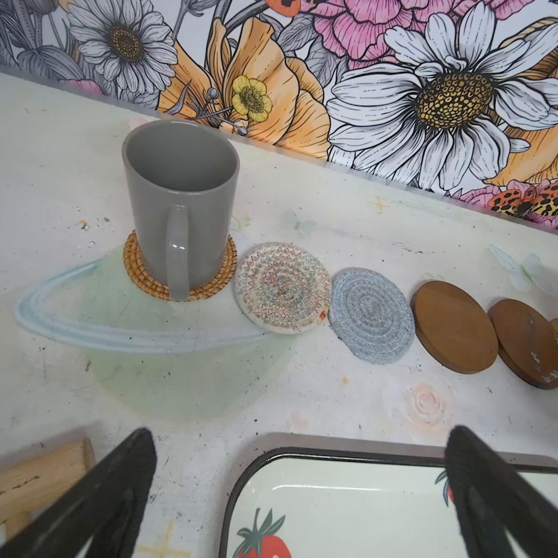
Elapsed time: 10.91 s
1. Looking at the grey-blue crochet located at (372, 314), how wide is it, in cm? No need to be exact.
11
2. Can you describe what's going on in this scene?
A row of round coasters in different materials runs across a pale, painted tabletop, and a grey mug stands on the one at the left end. A tray with strawberry designs sits at the front, near two dark gripper fingers, and bold floral artwork fills the background.
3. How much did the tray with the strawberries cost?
I can't tell its price from a photo.
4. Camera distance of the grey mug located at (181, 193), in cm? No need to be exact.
21
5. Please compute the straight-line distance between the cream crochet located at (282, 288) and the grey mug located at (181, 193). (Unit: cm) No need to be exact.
15
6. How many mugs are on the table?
There is one mug on the table.
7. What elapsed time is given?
The elapsed time given is 10.91 s.
